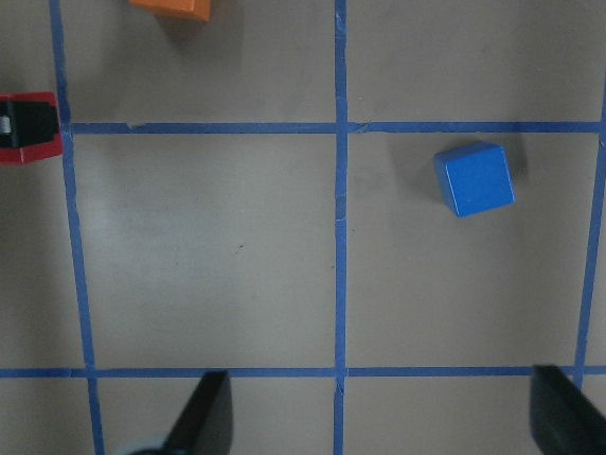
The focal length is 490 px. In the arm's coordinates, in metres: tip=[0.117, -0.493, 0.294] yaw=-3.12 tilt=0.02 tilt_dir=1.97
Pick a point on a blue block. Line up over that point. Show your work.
Blue block: pixel (474, 177)
Going straight down, the gripper lands at: (352, 221)
Gap right in the picture ≈ 0.098 m
Gap up in the picture ≈ 0.043 m
Picture right, in the arm's axes = (cos(yaw), sin(yaw)) = (cos(-3.12), sin(-3.12)) = (-1.000, -0.022)
Picture up, in the arm's axes = (-sin(yaw), cos(yaw)) = (0.022, -1.000)
Move = gap right × picture right + gap up × picture up = 0.098 × (-1.000, -0.022) + 0.043 × (0.022, -1.000) = (-0.097, -0.045) m
Target = tip + move = (0.117, -0.493) + (-0.097, -0.045) = (0.020, -0.538) m
Length of the move = √((-0.097)² + (-0.045)²) = 0.107 m
Lined up to begin with (within 0.02 m)? 0.107 ≥ 0.02, so no
